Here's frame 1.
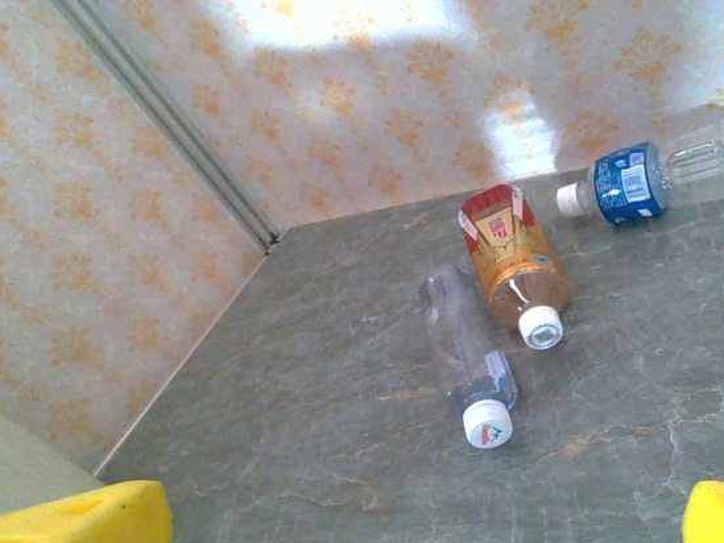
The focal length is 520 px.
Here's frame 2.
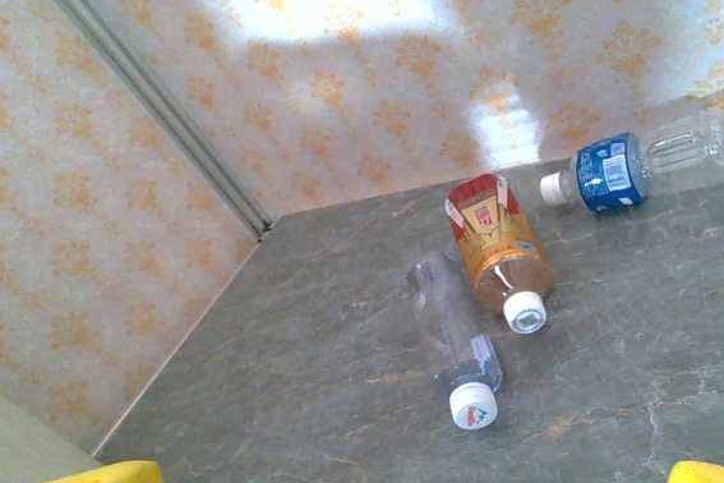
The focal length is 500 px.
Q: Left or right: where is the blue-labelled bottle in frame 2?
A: right
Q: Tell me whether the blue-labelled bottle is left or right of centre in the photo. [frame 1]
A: right
